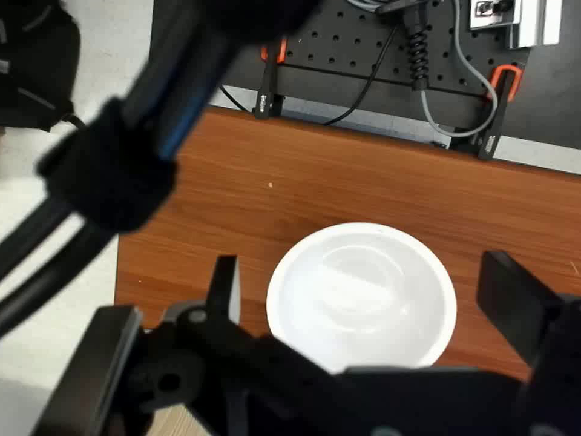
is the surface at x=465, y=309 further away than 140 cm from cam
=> Nope.
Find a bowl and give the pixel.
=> x=363, y=296
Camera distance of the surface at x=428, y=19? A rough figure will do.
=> ~52 cm.
